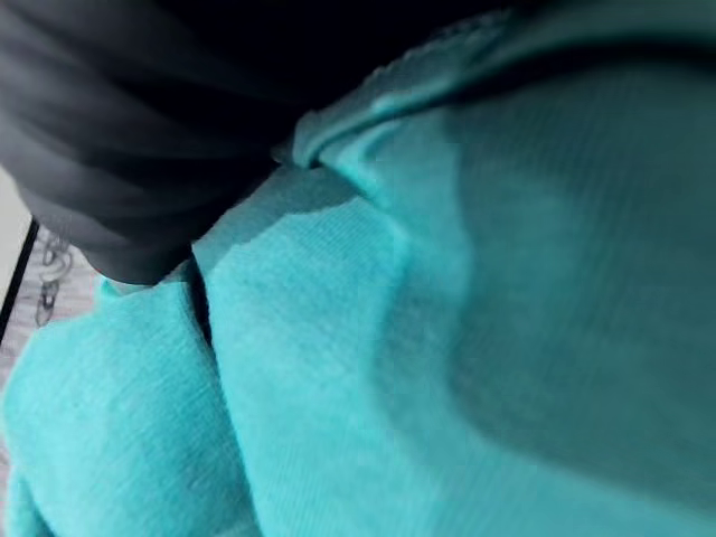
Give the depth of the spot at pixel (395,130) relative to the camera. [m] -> 0.071 meters.
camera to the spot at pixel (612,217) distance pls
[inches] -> 1.9 inches.
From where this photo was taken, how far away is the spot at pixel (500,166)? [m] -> 0.058 meters.
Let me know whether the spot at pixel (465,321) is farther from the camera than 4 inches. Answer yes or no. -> No.
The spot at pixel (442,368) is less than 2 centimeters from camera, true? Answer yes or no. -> No.
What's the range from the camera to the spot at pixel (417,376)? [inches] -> 2.4 inches.
